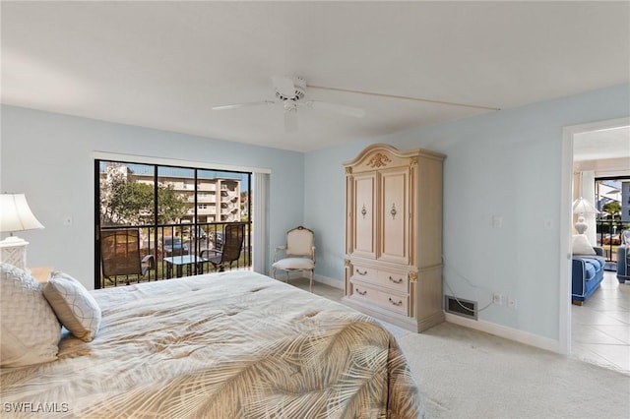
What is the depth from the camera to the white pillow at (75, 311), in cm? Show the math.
Edges: (47, 280), (98, 331)
Actual span parallel to the image plane ≈ 35.6 cm
Span in pixels = sqrt((98 - 47)^2 + (331 - 280)^2) = 72 px
Focal length ≈ 300 px
Distance = focal length * actual span / span in pixels = 300 * 35.6 / 72 = 148.3 cm
